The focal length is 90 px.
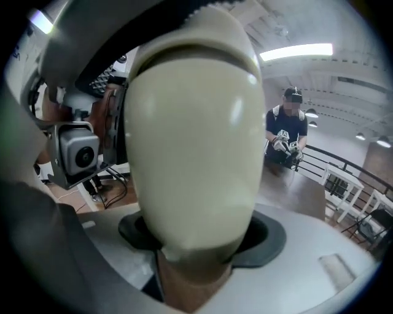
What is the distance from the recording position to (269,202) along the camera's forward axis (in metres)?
0.362

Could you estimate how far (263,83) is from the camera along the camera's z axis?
2018 mm

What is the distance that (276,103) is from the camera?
8.357 ft
